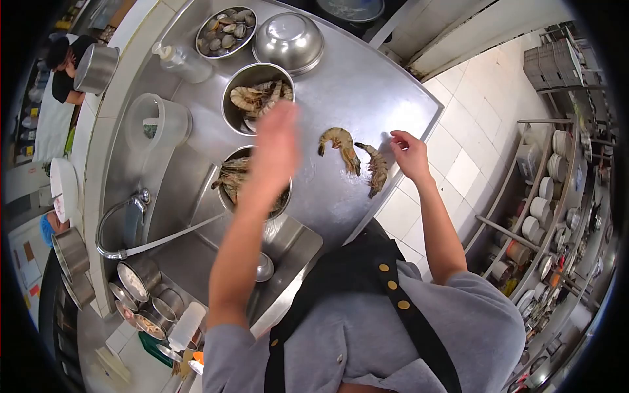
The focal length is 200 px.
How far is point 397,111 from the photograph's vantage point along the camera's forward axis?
0.47 metres

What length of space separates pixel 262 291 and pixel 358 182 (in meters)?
0.68

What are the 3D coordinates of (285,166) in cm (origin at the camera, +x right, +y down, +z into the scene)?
(-4.2, -3.4, 27.6)

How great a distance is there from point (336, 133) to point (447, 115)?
4.306 ft

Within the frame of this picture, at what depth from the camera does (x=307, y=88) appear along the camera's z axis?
0.45m

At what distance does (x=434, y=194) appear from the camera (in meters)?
0.37

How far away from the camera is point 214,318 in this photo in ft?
0.85

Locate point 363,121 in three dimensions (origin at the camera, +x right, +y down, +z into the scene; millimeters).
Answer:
(119, -175, 474)

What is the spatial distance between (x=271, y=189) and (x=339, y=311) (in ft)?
0.66

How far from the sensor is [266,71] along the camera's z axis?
0.40m

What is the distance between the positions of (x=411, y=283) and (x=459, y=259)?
0.16m

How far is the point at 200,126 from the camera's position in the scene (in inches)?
18.44

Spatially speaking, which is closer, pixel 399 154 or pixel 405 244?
pixel 399 154

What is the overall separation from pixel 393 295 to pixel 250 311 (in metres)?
0.71

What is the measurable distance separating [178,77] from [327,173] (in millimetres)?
492

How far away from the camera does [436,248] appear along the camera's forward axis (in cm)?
35.5

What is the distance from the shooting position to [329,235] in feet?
1.75

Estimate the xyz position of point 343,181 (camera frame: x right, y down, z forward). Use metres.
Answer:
(0.070, -0.024, 0.501)

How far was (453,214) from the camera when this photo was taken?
4.719ft

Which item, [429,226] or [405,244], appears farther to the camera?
[405,244]
